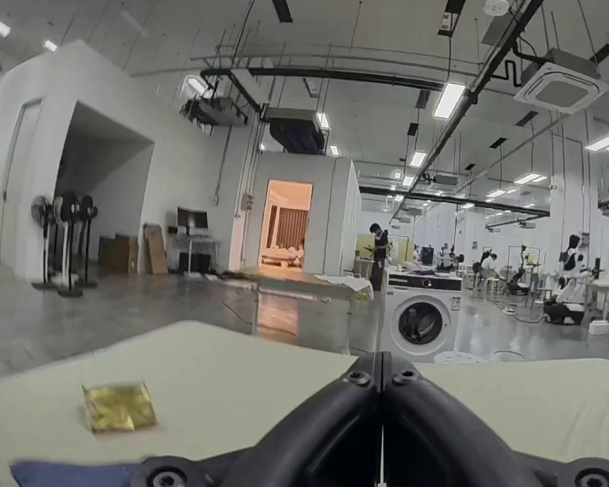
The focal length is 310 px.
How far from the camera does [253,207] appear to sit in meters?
7.537

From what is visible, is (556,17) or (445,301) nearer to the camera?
(445,301)

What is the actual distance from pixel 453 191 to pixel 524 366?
840.1 centimetres

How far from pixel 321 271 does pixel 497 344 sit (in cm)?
466.8

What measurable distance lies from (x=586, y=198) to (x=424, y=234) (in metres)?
4.570

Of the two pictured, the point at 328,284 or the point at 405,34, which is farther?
the point at 405,34

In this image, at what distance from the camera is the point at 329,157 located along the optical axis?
24.124ft

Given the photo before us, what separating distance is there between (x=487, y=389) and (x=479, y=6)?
19.106 feet

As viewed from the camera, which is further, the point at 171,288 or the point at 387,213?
the point at 387,213

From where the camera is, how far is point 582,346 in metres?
2.538

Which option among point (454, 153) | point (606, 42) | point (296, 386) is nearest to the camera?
point (296, 386)

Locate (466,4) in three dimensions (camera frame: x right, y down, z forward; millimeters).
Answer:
(2535, -4146, 3681)

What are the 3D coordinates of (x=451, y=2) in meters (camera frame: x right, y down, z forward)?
(2.285, -4.172, 3.766)

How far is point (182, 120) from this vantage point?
18.928ft

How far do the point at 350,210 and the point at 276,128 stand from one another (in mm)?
2809

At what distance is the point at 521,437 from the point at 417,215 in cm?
825.3

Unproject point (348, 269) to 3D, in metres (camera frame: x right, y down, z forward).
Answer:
(1.108, 0.660, 7.744)

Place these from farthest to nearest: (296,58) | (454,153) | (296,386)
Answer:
(454,153) → (296,58) → (296,386)

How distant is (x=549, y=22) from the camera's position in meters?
3.163

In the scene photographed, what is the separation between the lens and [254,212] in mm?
7530

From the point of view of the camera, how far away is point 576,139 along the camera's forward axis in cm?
529.3

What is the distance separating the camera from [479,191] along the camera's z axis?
815.8 cm

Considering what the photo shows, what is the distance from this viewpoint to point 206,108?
596.3 cm
